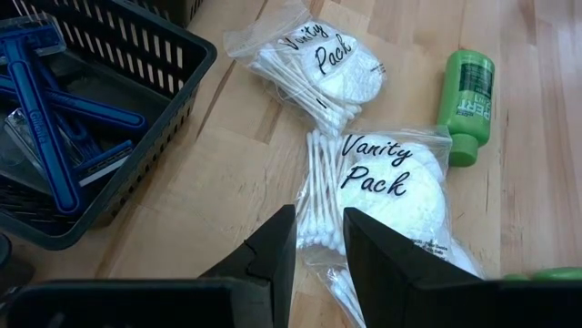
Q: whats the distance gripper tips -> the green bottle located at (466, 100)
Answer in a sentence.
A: The gap between the jaw tips and the green bottle located at (466, 100) is about 16.9 centimetres.
